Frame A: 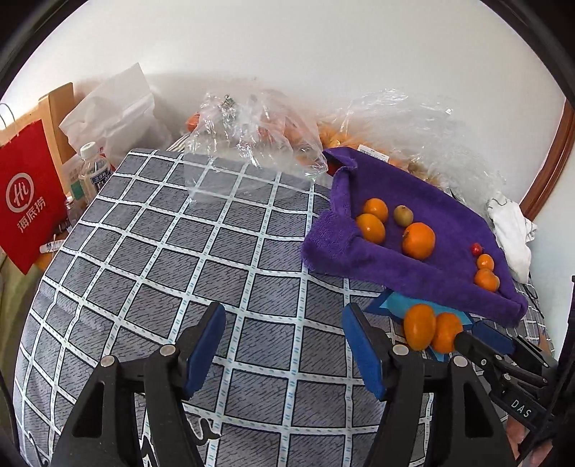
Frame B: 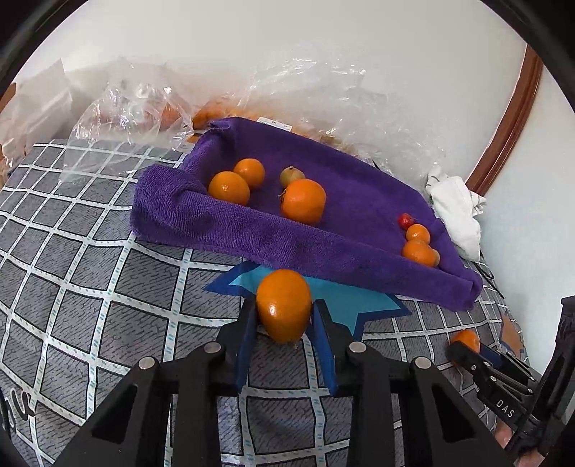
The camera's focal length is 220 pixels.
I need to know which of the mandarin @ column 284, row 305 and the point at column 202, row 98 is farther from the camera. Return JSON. {"value": "point at column 202, row 98"}
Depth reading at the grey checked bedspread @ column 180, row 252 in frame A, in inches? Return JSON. {"value_in": 6.8}
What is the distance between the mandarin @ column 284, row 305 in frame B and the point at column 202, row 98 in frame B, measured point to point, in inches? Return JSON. {"value_in": 12.1}
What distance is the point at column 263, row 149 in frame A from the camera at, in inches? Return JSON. {"value_in": 10.2}
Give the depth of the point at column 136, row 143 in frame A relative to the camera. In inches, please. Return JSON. {"value_in": 12.6}
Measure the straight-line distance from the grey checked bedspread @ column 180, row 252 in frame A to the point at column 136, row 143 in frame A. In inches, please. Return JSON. {"value_in": 12.5}
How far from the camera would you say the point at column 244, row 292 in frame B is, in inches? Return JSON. {"value_in": 5.4}
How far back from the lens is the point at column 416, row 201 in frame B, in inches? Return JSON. {"value_in": 12.9}
